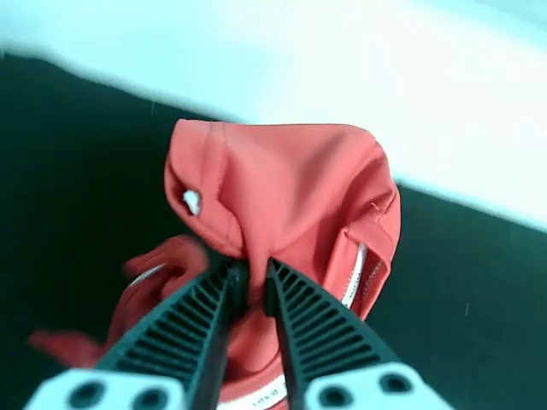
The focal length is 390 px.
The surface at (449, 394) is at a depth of 372 mm.
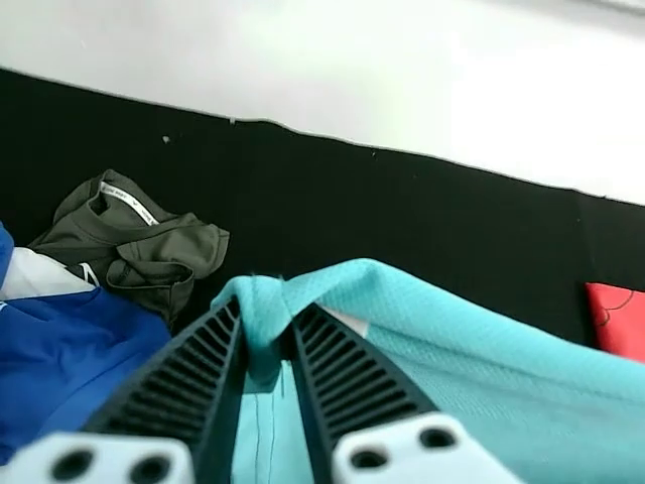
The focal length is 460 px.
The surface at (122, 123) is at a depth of 495 mm.
